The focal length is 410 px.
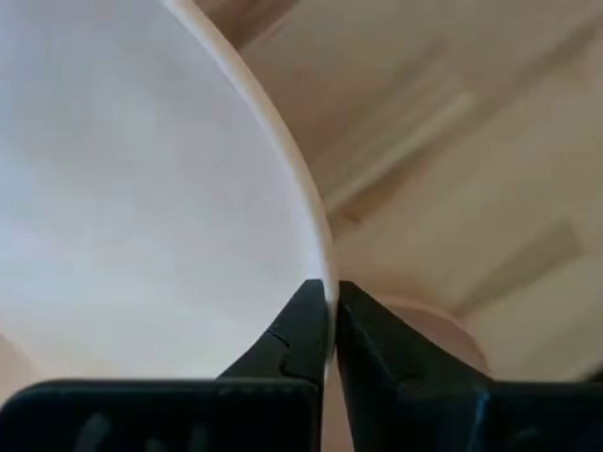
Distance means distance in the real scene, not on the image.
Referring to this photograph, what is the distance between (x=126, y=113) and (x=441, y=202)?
0.17m

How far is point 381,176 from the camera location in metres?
0.21

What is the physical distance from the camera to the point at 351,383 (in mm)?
85

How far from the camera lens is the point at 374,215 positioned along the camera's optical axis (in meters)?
0.22

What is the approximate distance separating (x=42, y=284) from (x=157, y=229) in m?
0.06

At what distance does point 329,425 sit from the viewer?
10.74 inches

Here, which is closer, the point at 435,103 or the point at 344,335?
the point at 344,335

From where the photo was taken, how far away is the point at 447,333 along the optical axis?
0.827ft

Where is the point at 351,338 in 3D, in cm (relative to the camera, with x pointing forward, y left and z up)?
(8.3, -1.0, -2.3)

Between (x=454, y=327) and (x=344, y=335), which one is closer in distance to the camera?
(x=344, y=335)

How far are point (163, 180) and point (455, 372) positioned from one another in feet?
0.32

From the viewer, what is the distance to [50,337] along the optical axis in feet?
0.53

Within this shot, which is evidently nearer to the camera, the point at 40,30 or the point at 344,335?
the point at 344,335

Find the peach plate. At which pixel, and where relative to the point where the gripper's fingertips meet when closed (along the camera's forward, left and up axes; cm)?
(94, 188), offset (2.8, 7.9, 3.3)

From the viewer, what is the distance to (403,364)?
64 mm

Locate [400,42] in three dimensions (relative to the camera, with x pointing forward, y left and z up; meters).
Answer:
(0.186, -0.045, 0.084)

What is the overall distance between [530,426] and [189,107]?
9.8cm

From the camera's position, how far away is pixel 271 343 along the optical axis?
0.07 meters
